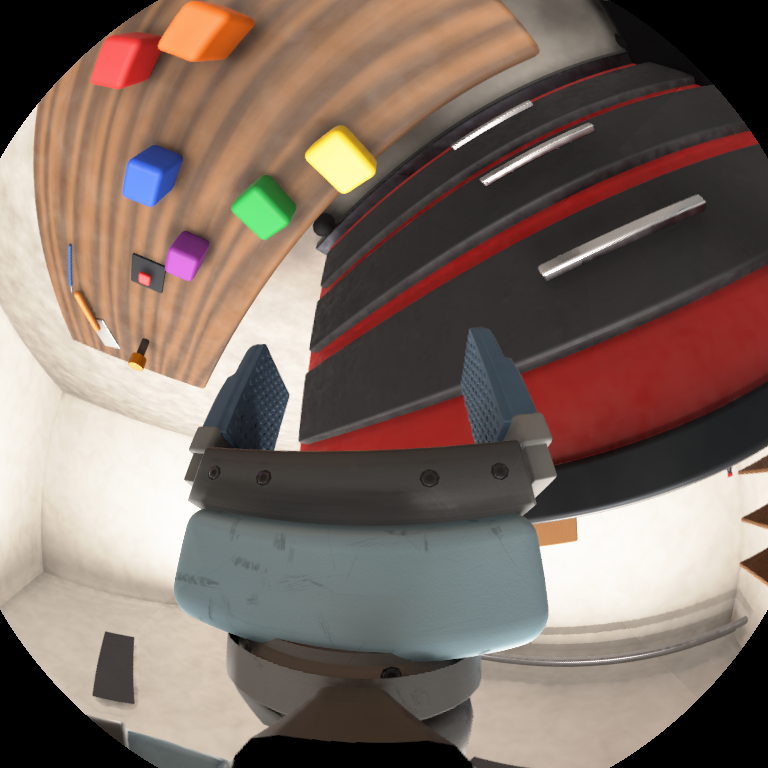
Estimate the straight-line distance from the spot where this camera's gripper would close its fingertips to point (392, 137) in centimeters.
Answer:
23.5

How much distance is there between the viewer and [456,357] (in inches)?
16.11

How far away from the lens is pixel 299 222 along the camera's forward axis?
0.888ft

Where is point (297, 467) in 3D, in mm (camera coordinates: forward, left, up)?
(66, 23, -22)

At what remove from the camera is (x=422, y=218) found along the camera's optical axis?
60.6 cm

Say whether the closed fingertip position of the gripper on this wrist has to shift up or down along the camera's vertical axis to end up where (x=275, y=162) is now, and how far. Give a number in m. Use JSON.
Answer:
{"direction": "up", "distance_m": 0.220}

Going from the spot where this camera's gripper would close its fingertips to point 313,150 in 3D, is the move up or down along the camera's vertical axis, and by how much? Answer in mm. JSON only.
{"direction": "up", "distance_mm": 190}

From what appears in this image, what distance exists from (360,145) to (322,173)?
0.148 ft

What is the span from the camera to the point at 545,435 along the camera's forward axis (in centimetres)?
7.0

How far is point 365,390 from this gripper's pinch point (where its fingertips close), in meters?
0.424

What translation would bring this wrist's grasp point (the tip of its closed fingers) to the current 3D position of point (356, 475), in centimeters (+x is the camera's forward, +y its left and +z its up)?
(-6.8, -0.1, -3.2)

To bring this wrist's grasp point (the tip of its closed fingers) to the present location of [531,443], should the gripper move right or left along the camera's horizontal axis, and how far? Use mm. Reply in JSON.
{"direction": "right", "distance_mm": 52}

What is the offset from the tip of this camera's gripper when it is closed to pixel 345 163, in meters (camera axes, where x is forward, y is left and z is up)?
(0.046, 0.026, 0.182)

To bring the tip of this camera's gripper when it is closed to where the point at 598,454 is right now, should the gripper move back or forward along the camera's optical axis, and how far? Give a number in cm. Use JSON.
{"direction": "forward", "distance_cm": 6.6}

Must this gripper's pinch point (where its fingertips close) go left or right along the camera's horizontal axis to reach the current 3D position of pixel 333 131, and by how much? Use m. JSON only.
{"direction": "left", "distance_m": 0.034}

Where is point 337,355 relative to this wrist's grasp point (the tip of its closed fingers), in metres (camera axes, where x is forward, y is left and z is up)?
(0.555, 0.112, 0.064)

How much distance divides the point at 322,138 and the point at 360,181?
0.055m

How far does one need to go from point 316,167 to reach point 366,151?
51mm

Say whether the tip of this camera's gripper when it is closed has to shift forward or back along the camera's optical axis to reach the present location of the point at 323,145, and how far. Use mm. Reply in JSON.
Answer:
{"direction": "forward", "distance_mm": 28}

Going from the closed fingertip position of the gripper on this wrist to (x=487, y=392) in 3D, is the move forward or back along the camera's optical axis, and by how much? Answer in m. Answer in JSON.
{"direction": "back", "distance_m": 0.039}
